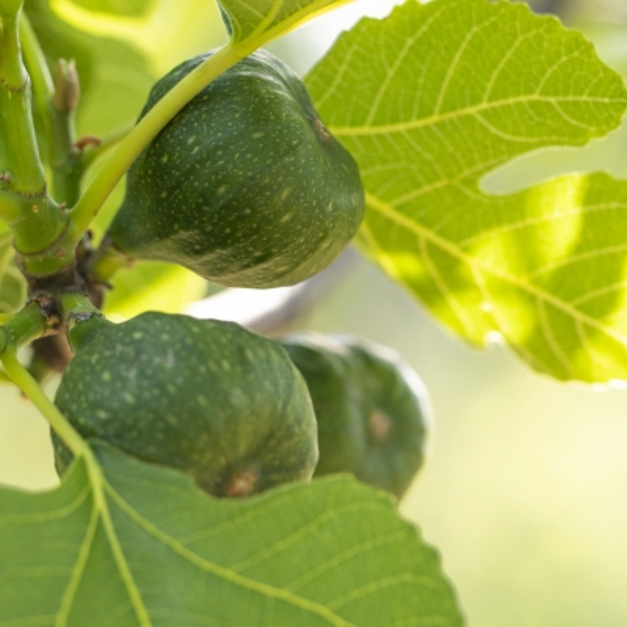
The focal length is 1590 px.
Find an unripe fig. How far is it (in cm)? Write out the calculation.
Location: (195, 402)
Opposite edges: (69, 367), (314, 436)
Apparent span = sqrt((314 - 69)^2 + (436 - 367)^2) = 255 px
Physical span: about 4.5 cm
Distance from the camera = focal length * physical span / apparent span = 1590 * 4.5 / 255 = 28.1 cm
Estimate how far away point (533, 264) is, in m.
0.382
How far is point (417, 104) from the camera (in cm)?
36.0
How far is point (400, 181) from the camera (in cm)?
37.2
